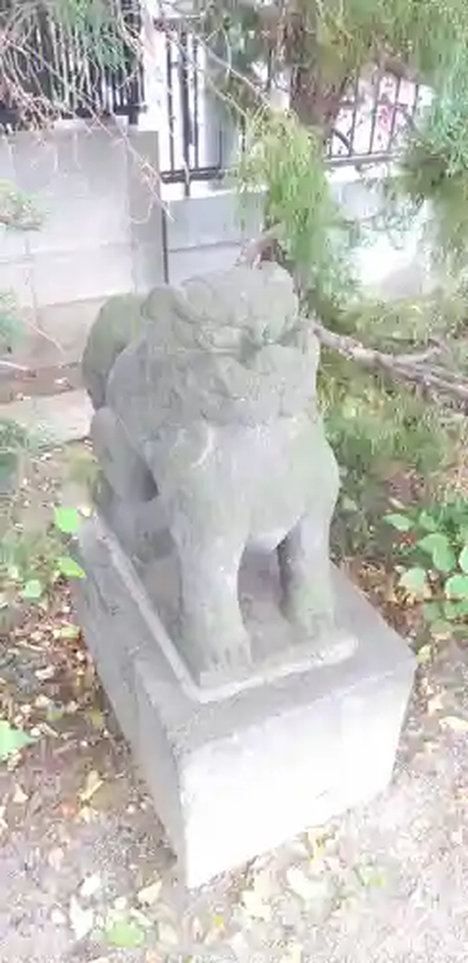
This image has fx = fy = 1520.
**Question:** What's the stone komainu statue's width, in m?
**Answer:** 0.33

**Question:** What's the as-the-crow-flies distance from the square stone base @ (241, 732) to the stone komainu statue @ (218, 445), in m?
**Answer:** 0.46

**Question:** Depth of the stone komainu statue from the viewer, in m?
**Answer:** 2.24

